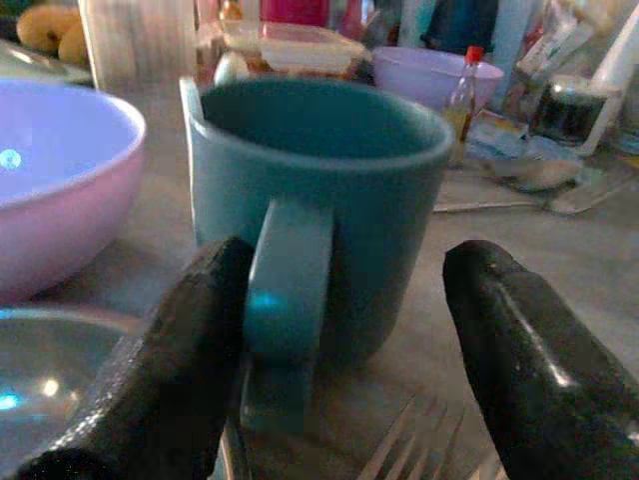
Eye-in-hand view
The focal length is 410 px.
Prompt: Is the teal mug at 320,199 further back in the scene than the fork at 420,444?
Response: No

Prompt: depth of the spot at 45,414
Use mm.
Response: 113 millimeters

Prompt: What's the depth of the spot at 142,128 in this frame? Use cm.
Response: 17.3 centimeters

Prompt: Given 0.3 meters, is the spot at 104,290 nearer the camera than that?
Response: Yes

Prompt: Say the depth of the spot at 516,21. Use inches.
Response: 16.7 inches

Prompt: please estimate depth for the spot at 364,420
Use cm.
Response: 12.5 centimeters

